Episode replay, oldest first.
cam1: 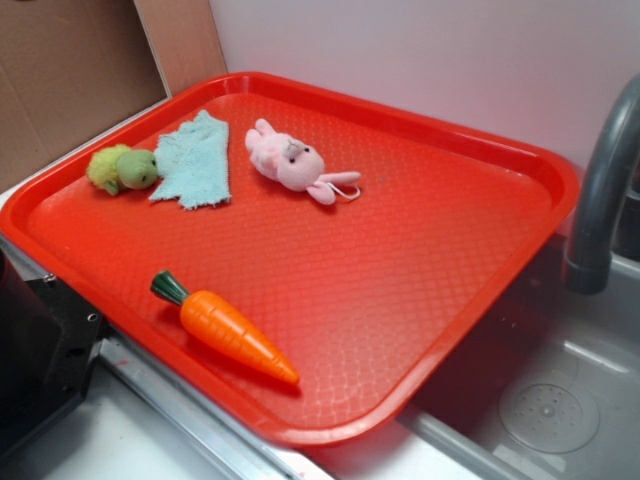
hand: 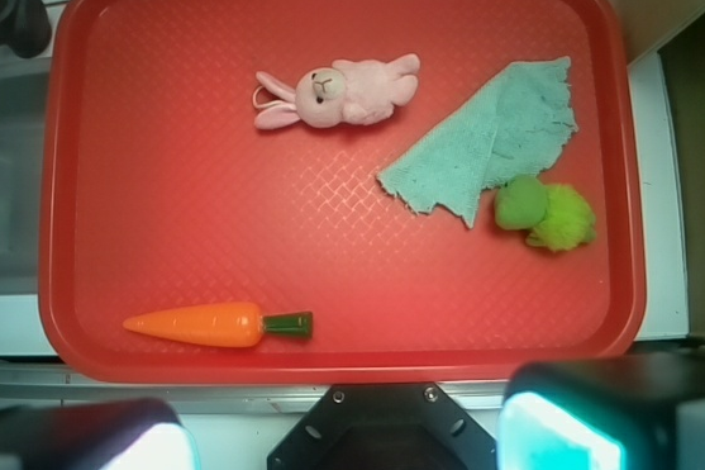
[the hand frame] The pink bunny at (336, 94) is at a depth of 10.3 in.
